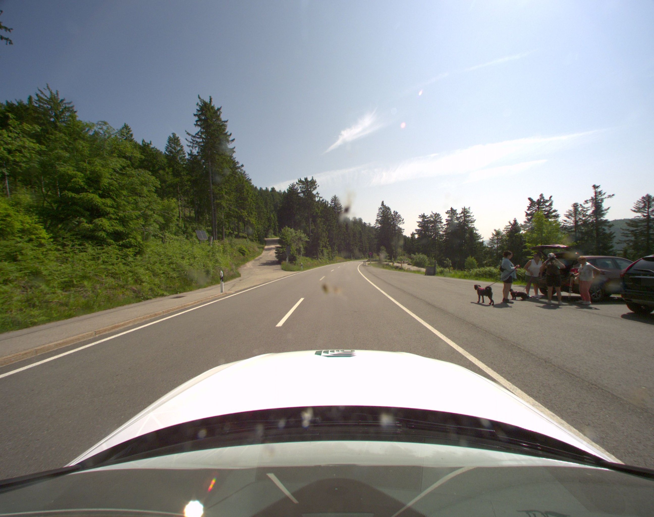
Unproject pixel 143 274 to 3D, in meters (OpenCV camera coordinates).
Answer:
(-8.75, 0.80, 11.37)

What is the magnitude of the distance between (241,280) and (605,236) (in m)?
73.6

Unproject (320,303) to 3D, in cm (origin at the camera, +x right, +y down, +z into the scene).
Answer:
(-39, 156, 828)

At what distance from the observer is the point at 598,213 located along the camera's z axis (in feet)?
170

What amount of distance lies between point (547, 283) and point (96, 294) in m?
15.6

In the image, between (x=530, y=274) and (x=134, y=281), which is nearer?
(x=530, y=274)

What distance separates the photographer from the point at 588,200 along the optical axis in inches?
2069

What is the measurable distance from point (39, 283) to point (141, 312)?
366 cm

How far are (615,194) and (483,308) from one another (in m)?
71.4

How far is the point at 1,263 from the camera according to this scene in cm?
752

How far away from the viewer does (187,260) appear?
604 inches

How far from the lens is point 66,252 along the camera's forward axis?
34.8 ft

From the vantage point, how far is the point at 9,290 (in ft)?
21.1

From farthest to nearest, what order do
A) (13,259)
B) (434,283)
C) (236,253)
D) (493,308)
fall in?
(236,253) → (434,283) → (13,259) → (493,308)

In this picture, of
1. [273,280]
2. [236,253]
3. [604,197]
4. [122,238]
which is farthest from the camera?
[604,197]

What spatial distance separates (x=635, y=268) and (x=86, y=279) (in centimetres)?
1710

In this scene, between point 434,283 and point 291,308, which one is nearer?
point 291,308

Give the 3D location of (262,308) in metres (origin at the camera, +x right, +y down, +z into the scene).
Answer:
(-2.20, 1.62, 7.81)

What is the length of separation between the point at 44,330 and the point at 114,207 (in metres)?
8.28

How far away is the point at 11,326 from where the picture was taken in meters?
6.04

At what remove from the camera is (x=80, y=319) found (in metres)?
6.83

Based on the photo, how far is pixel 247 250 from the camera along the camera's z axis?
156 ft

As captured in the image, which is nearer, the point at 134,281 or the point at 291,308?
the point at 291,308
